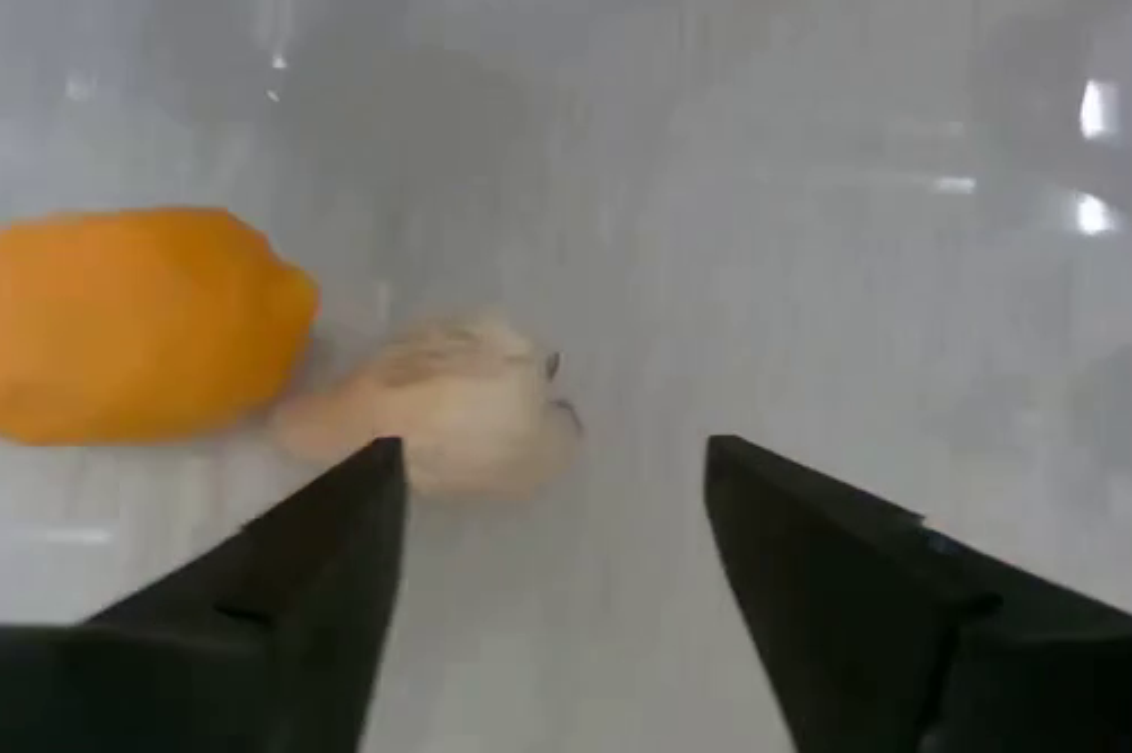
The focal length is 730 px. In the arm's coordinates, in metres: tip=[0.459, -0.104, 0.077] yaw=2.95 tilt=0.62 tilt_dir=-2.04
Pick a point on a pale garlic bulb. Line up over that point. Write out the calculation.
Pale garlic bulb: pixel (438, 402)
Going straight down, the gripper lands at: (478, 502)
Offset right in the picture ≈ -0.014 m
Offset up in the picture ≈ 0.017 m
Picture right, in the arm's axes = (cos(yaw), sin(yaw)) = (cos(2.95), sin(2.95)) = (-0.982, 0.190)
Picture up, in the arm's axes = (-sin(yaw), cos(yaw)) = (-0.190, -0.982)
Move = offset right × picture right + offset up × picture up = -0.014 × (-0.982, 0.190) + 0.017 × (-0.190, -0.982) = (0.011, -0.019) m
Goal = tip + move = (0.459, -0.104) + (0.011, -0.019) = (0.470, -0.123) m
Length of the move = √(0.011² + (-0.019)²) = 0.022 m
Lined up before moving (within 0.02 m)? 0.022 ≥ 0.02, so no
